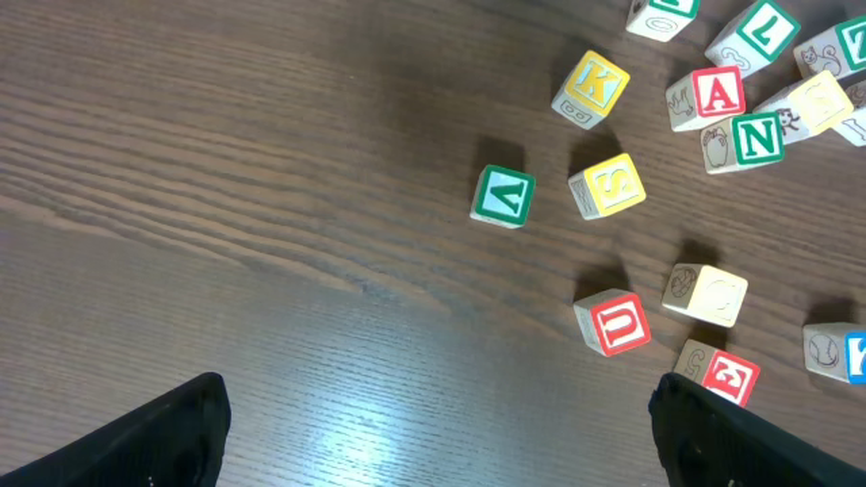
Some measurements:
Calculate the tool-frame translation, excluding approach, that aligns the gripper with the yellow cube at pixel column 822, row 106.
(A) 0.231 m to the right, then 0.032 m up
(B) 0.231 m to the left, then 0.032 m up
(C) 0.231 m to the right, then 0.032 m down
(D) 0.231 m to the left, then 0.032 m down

A

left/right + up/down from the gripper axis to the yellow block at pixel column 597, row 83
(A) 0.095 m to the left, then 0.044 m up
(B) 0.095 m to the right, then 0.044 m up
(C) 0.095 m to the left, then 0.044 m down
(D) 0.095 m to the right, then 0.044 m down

B

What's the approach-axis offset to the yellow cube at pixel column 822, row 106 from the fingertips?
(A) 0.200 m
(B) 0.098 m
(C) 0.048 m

A

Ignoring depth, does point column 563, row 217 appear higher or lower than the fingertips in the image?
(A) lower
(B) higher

B

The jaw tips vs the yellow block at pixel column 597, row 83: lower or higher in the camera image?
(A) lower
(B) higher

A

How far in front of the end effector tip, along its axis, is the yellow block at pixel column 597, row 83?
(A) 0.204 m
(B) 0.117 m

A

